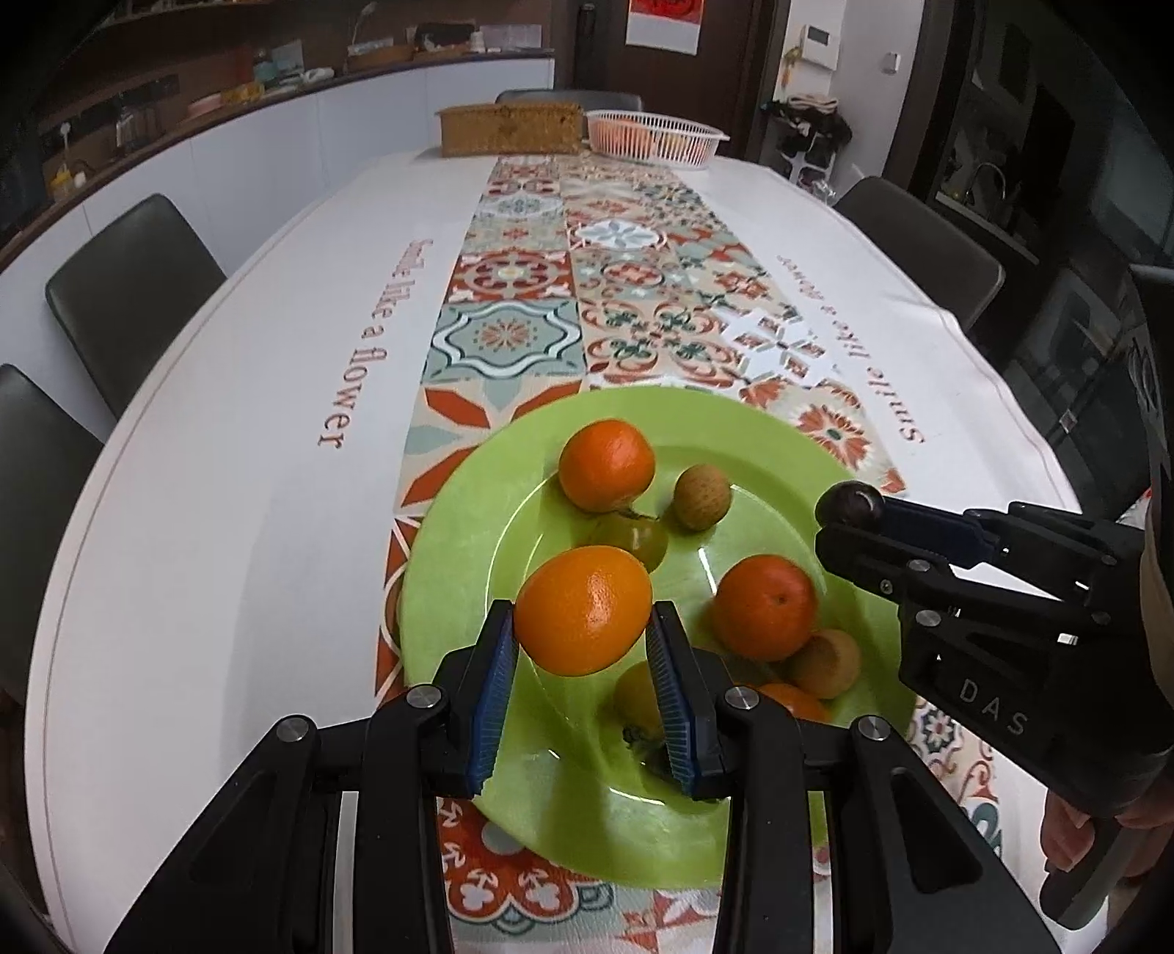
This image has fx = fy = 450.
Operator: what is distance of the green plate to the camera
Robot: Approx. 12.7 cm.
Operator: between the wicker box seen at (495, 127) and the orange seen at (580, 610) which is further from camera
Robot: The wicker box.
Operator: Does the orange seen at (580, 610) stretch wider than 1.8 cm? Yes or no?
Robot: Yes.
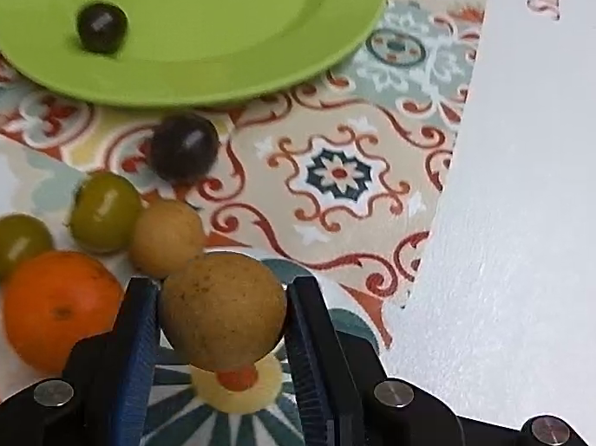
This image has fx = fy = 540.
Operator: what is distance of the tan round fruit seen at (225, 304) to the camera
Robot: Approx. 10.7 cm.
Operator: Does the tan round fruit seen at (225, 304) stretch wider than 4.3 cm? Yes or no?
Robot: No.
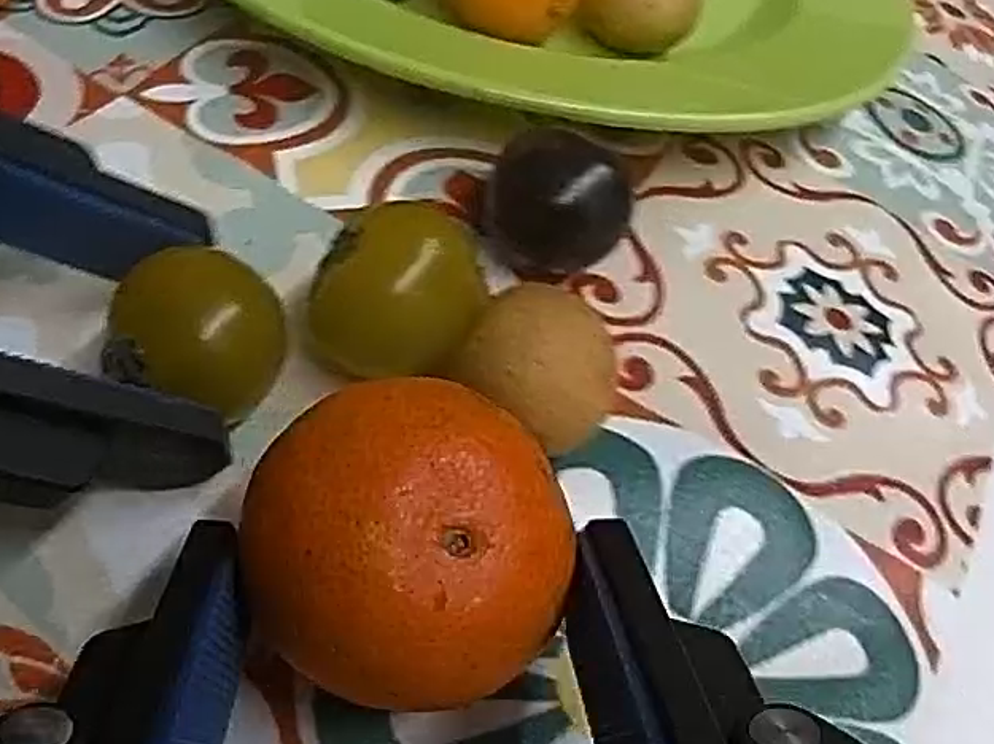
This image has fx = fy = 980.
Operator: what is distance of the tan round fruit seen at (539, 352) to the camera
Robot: Approx. 14.3 cm.
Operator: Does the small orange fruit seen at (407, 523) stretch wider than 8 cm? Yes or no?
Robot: No.
